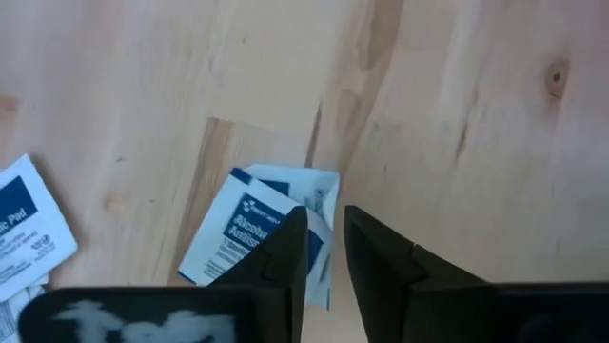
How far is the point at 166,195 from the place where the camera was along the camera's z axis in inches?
5.06

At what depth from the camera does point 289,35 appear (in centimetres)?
12.6

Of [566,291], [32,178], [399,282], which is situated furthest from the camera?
[32,178]

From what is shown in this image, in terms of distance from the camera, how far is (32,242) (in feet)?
0.423

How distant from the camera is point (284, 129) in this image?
0.409 ft

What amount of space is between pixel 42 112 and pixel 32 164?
23 millimetres

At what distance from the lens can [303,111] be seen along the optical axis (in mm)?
124

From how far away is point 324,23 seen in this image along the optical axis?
12.5 centimetres

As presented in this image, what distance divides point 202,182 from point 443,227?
96 mm

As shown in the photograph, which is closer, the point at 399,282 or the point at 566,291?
the point at 566,291

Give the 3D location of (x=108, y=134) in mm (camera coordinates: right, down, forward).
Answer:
(-83, -15, 132)

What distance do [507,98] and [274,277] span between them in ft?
0.365

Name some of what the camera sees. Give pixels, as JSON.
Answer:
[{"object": "square packet", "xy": [255, 239]}]

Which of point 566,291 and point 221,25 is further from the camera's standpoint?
point 221,25

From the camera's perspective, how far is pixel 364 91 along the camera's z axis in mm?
122

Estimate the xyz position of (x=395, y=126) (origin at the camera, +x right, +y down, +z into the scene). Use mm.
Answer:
(36, -17, 120)

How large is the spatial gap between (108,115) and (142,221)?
4.8 centimetres

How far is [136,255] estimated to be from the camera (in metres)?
0.129
